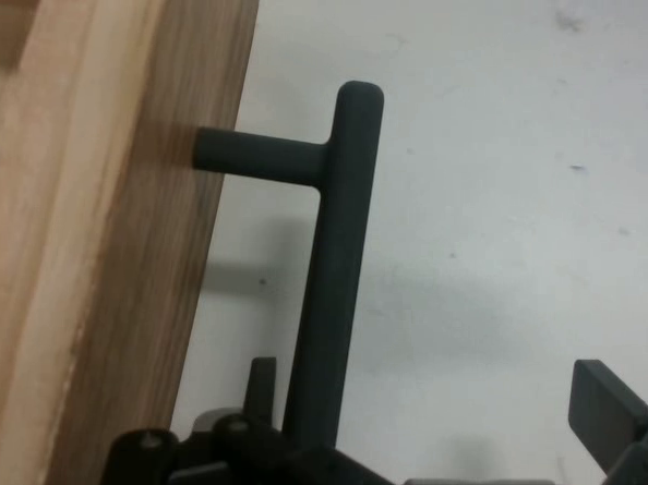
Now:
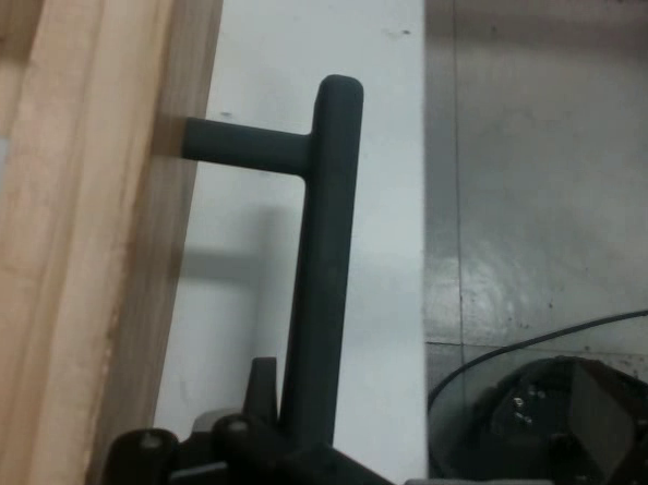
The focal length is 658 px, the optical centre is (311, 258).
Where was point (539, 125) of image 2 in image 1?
out of view
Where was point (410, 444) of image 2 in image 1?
out of view
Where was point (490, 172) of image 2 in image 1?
out of view
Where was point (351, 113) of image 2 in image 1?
moved
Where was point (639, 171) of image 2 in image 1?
out of view
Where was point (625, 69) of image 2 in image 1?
out of view
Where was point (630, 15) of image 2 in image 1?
out of view
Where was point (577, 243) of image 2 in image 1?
out of view
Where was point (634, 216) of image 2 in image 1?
out of view
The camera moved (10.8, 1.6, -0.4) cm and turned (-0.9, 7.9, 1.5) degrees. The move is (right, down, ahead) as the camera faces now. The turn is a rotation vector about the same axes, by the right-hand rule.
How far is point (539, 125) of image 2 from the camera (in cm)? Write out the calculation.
Match in image 1: out of view, so can't triangulate
Depth ~ 102.6 cm
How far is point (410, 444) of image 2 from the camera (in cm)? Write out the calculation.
Match in image 1: out of view, so can't triangulate
Depth ~ 26.4 cm
